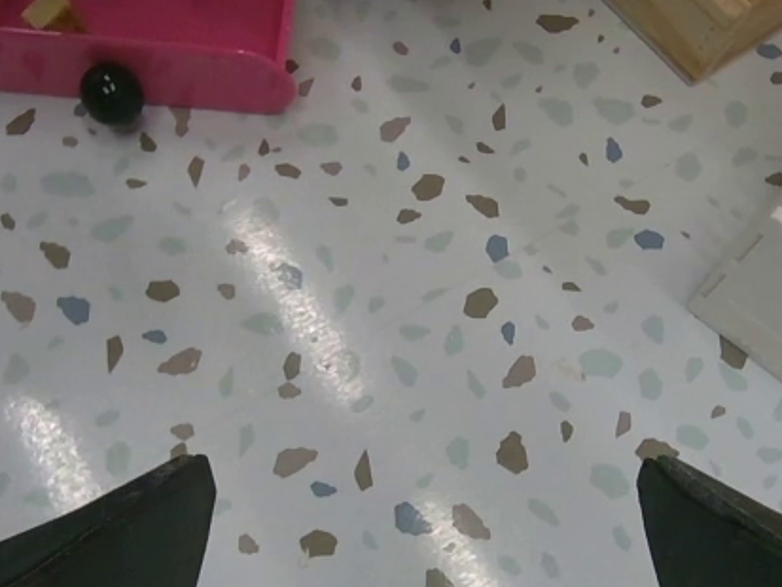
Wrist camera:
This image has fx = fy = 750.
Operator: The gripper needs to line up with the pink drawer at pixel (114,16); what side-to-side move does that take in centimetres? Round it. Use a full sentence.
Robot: The left/right gap between the gripper fingers and the pink drawer measures 17cm to the left.
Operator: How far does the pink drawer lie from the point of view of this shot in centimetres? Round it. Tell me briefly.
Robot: The depth at the pink drawer is 41cm.
